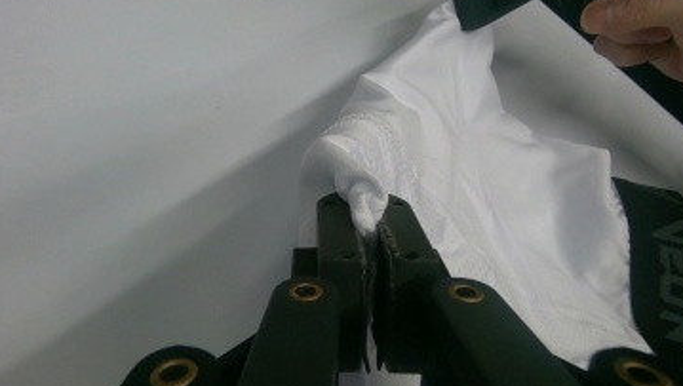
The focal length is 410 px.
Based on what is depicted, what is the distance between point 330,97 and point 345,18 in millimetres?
73

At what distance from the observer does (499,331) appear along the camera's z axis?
0.208 ft

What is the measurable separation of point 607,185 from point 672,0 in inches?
3.92

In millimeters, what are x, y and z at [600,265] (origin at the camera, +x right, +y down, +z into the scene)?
(132, 37, 215)

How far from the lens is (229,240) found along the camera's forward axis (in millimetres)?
142

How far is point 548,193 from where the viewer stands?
0.746 feet

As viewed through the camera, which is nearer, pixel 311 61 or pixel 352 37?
pixel 311 61

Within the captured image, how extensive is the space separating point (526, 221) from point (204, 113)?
0.538ft

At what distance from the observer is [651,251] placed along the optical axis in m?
0.231

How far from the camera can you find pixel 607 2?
23.2cm

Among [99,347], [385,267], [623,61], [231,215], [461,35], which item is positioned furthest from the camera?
[623,61]

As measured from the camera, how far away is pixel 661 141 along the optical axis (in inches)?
14.47

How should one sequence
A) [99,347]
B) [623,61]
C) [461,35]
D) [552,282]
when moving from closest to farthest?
[99,347]
[552,282]
[461,35]
[623,61]

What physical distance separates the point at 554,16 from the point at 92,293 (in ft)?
1.495

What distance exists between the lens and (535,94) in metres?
0.308

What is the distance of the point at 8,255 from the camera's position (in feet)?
0.363

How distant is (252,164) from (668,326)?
224 mm

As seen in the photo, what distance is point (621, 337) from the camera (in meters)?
0.198

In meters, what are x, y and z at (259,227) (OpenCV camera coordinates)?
(-0.030, 0.013, 0.151)

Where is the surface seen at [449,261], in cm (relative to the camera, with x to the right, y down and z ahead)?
(4.5, 2.9, 17.3)

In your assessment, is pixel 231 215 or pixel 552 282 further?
pixel 552 282

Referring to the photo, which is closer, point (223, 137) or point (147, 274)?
point (147, 274)

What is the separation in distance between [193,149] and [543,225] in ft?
0.575
